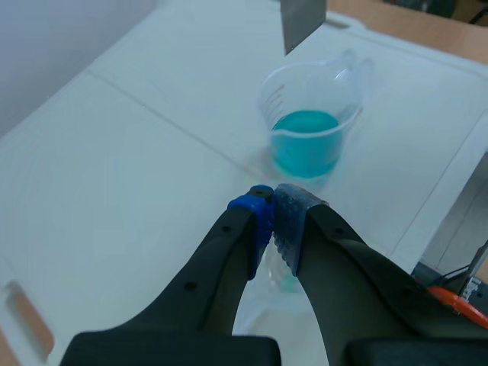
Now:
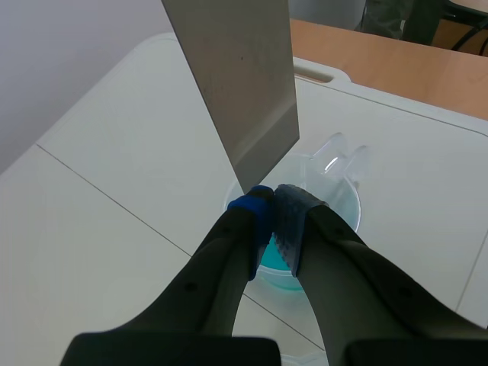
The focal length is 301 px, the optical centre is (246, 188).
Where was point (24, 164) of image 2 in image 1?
[77, 84]
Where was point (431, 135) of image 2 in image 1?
[429, 71]
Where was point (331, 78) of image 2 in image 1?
[349, 26]
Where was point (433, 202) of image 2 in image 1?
[423, 121]
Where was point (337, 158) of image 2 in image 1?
[346, 69]
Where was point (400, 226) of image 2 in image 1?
[393, 138]
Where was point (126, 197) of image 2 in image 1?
[166, 111]
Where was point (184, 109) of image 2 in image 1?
[218, 45]
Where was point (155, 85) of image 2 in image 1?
[193, 25]
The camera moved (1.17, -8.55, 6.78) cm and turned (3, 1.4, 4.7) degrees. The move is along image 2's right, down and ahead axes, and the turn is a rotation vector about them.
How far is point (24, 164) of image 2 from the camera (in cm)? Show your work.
In image 1: (77, 84)
Lens distortion: small
Corrected for the turn = (77, 84) rotated by (-3, -1.4, -4.7) degrees = (63, 114)
Disparity in y = 114 − 164 = -50 px
Pixels from centre = 114 − 188 = -74 px
Depth = (focal length × move down − pixels from centre × move ahead) / disparity = (301 × (-8.55) − (-74) × 6.78) / (-50) = (-2573.55 − (-501.72)) / (-50) = -2071.83 / (-50) = 41.4 cm
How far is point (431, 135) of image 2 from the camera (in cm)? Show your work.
In image 1: (429, 71)
Lens distortion: small
Corrected for the turn = (429, 71) rotated by (-3, -1.4, -4.7) degrees = (406, 77)
Disparity in y = 77 − 135 = -58 px
Pixels from centre = 77 − 188 = -111 px
Depth = (focal length × move down − pixels from centre × move ahead) / disparity = (301 × (-8.55) − (-111) × 6.78) / (-58) = (-2573.55 − (-752.58)) / (-58) = -1820.97 / (-58) = 31.4 cm
